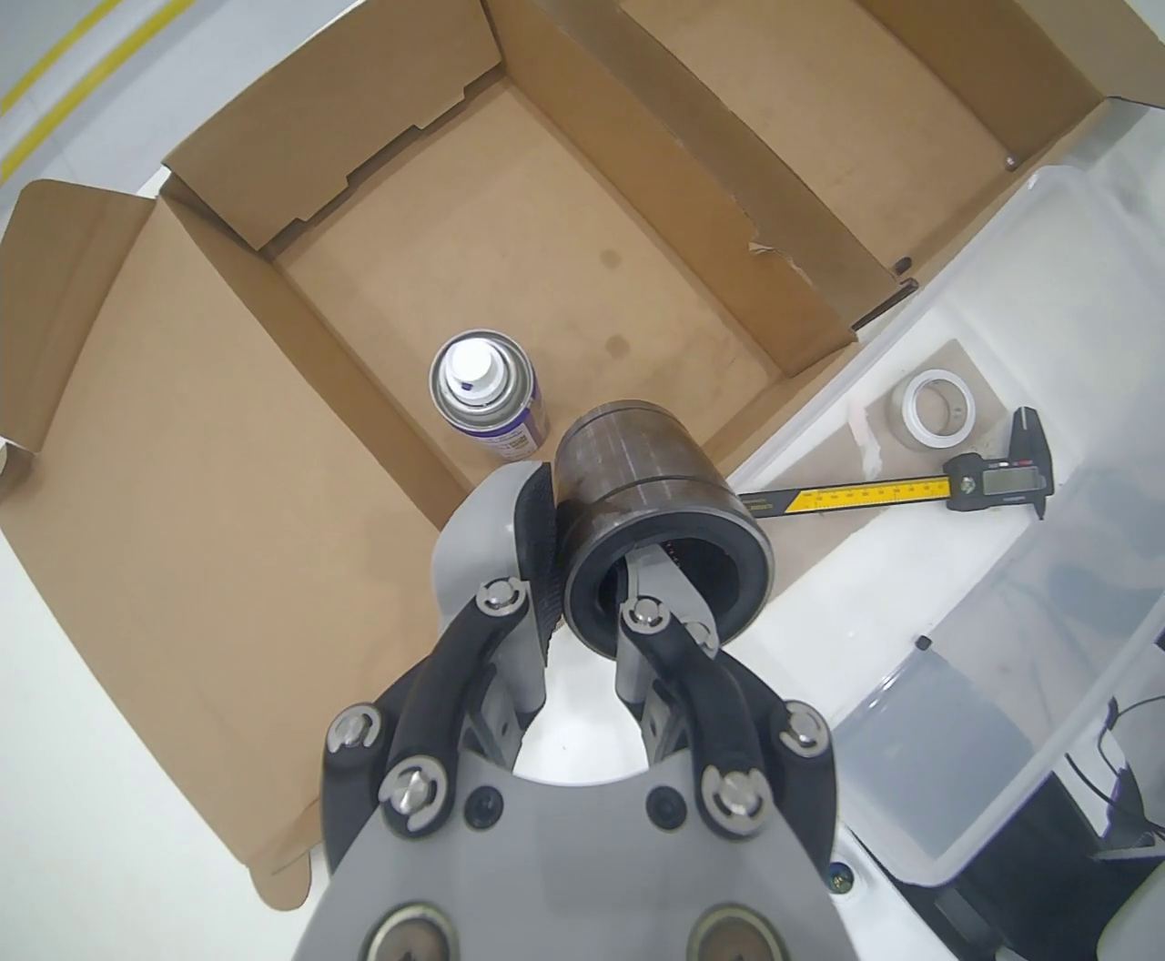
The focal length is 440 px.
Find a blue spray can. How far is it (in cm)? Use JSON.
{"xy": [487, 387], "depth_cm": 16.8}
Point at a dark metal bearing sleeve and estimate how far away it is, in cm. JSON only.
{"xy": [650, 509], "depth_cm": 10.9}
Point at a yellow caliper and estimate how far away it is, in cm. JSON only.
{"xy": [920, 491], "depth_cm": 26.1}
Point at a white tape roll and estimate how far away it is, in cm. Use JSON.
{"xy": [937, 408], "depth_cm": 27.0}
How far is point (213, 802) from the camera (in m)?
0.262
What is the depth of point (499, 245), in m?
0.277
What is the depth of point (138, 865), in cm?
26.8
